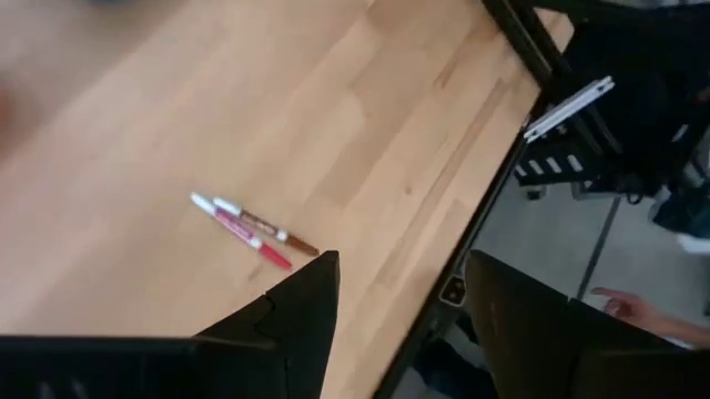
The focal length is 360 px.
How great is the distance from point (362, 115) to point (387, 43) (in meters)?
0.115

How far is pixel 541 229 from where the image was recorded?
6.149ft

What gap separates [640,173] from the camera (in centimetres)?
70.0

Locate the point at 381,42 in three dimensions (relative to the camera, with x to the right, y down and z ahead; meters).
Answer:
(0.032, -0.222, 0.494)

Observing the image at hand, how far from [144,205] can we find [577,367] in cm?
38.3

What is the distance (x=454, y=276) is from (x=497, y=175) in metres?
0.561

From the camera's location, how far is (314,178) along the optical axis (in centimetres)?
44.1

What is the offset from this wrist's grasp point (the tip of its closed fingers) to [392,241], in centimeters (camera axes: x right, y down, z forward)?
(3.7, 3.3, 38.8)

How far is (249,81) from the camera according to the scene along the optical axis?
1.325 feet

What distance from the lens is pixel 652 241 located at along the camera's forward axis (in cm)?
246.7

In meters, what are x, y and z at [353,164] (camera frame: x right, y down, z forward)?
(-0.006, -0.050, 0.469)

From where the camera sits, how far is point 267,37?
415 mm

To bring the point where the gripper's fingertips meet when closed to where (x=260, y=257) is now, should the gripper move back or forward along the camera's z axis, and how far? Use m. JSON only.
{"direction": "forward", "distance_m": 0.295}

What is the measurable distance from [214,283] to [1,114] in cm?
23.0

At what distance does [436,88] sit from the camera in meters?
0.544

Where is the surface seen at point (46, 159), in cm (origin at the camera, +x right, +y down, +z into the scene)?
(-27.2, -3.8, 31.0)

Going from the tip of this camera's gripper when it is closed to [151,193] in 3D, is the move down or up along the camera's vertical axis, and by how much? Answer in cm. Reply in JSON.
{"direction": "up", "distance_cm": 2.9}

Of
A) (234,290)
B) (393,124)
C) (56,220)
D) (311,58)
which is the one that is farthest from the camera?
(393,124)

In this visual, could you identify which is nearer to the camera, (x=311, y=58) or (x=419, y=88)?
(x=311, y=58)

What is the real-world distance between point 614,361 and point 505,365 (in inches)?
1.07

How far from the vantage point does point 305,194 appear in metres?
0.435

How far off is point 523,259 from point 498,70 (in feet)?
4.592

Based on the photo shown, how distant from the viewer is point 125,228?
0.339m

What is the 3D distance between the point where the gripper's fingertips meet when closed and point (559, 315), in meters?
0.052

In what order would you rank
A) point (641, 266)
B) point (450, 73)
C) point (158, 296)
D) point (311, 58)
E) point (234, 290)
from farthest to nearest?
point (641, 266) → point (450, 73) → point (311, 58) → point (234, 290) → point (158, 296)

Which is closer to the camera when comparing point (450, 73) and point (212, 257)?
point (212, 257)

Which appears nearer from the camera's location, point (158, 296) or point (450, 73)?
point (158, 296)
